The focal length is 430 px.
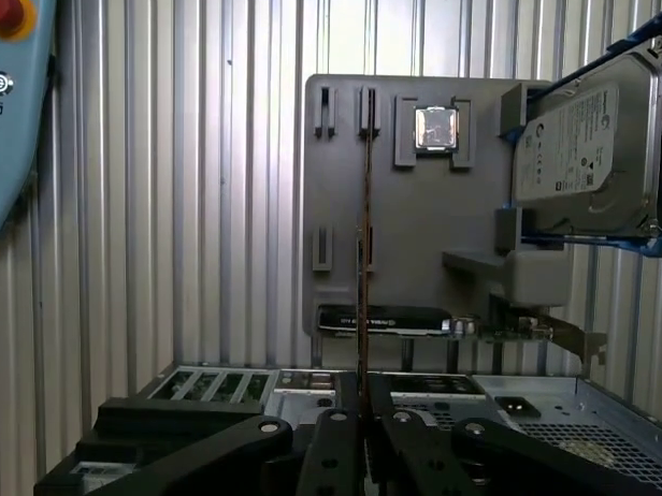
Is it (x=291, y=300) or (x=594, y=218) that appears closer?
(x=594, y=218)

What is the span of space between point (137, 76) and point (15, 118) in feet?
0.305

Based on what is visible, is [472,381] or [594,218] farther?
[472,381]

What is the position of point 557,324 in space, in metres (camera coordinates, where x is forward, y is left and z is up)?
(0.271, -0.146, -0.050)

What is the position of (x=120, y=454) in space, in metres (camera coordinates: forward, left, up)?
(0.207, 0.104, -0.102)

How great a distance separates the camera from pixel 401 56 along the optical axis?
1.140 feet

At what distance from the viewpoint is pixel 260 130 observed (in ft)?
1.143

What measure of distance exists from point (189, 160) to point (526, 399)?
33.4 cm

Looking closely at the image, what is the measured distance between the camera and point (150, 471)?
83 mm

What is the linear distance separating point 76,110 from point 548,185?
36.8 cm

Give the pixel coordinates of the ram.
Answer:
(364, 239)

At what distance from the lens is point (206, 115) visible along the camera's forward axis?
34.7 centimetres

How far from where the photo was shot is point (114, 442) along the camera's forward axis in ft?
0.686

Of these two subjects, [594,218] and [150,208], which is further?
[150,208]

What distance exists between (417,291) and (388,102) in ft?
0.509

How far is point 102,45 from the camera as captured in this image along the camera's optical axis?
0.343 metres

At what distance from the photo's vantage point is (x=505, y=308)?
329 millimetres

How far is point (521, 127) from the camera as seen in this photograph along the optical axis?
31.4 centimetres
